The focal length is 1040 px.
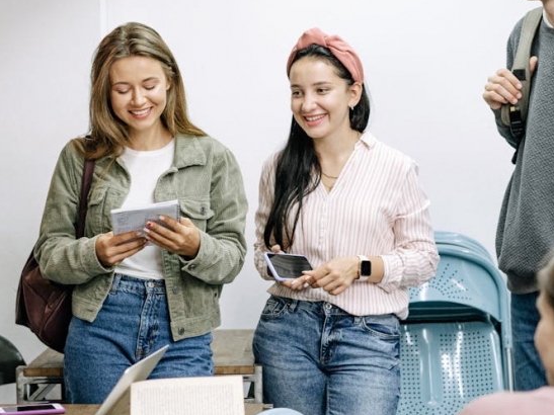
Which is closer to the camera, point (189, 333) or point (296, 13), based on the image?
point (189, 333)

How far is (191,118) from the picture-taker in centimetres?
444

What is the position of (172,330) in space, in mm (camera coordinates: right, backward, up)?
(-323, -3191, -381)

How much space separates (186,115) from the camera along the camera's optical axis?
137 inches

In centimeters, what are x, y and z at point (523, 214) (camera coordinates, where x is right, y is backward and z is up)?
(75, -316, -2)

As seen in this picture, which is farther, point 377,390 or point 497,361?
point 497,361

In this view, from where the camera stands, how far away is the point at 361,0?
4388mm

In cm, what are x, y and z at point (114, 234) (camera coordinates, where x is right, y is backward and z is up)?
(-49, -311, -8)

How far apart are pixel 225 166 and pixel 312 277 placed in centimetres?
49

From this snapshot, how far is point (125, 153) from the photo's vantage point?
339 centimetres

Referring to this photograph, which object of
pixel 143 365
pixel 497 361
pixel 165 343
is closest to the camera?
pixel 143 365

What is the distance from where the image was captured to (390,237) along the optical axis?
3.48m

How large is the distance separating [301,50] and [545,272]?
2012 millimetres

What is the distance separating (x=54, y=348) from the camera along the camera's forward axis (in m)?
3.43

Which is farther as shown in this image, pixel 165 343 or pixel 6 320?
pixel 6 320

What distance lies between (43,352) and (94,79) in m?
1.25

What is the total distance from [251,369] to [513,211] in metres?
1.03

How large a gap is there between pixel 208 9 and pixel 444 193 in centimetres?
127

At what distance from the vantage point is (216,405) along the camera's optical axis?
233 centimetres

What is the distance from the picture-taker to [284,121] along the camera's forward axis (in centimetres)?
441

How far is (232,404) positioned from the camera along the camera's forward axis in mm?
2333

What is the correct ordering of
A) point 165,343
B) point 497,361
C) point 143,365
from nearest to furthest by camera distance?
point 143,365, point 165,343, point 497,361

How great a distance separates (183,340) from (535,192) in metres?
1.17
